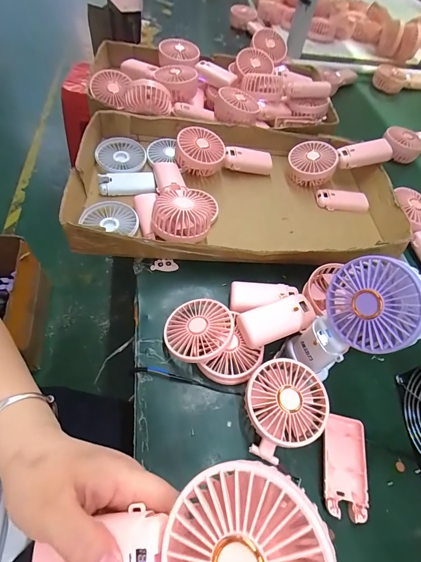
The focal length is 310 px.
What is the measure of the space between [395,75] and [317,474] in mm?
1031

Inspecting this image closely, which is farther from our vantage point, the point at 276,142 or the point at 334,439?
the point at 276,142

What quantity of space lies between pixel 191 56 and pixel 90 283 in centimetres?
86.9

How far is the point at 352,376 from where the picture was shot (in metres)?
0.401

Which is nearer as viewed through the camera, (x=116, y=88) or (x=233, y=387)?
(x=233, y=387)

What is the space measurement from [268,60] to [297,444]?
776 mm

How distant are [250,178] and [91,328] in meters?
0.847

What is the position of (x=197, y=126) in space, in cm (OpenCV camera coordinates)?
(-2.5, -28.1, 56.0)

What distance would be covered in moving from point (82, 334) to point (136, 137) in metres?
0.795

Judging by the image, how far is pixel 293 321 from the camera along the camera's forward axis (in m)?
0.371

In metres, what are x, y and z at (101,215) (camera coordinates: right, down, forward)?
(-0.173, -0.103, 0.487)

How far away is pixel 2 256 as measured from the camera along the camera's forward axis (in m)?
0.982

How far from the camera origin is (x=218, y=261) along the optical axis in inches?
18.52

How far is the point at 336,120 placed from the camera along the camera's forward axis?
63.7cm

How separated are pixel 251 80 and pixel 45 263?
3.297ft

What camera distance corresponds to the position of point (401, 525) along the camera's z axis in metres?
0.313

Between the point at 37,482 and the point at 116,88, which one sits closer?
the point at 37,482

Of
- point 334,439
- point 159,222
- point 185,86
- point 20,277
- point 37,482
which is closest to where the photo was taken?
point 37,482

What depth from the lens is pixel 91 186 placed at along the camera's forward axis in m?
0.516

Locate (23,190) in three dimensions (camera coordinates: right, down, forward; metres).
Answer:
(-0.837, -0.406, 1.374)

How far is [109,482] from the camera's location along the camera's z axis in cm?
19.8

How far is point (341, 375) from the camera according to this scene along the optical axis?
399mm

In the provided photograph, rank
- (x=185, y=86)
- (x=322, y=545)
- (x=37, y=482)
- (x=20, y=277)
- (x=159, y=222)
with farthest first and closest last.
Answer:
1. (x=20, y=277)
2. (x=185, y=86)
3. (x=159, y=222)
4. (x=37, y=482)
5. (x=322, y=545)
